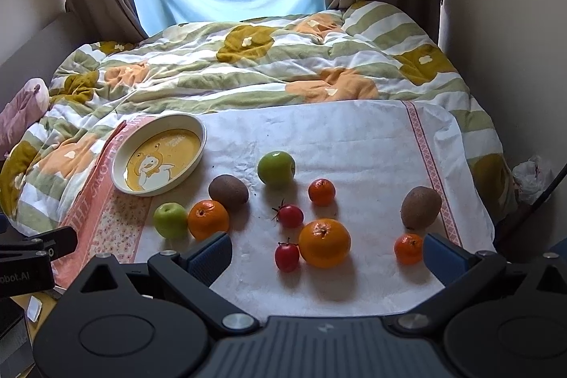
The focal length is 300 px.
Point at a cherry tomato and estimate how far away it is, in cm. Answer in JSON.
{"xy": [285, 256], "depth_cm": 34.7}
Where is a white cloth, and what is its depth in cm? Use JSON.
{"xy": [359, 144], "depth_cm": 50.0}
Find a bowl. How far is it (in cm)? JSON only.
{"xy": [161, 153], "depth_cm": 50.5}
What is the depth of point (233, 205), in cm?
40.3
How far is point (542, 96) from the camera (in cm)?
72.4
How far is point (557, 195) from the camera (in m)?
0.684
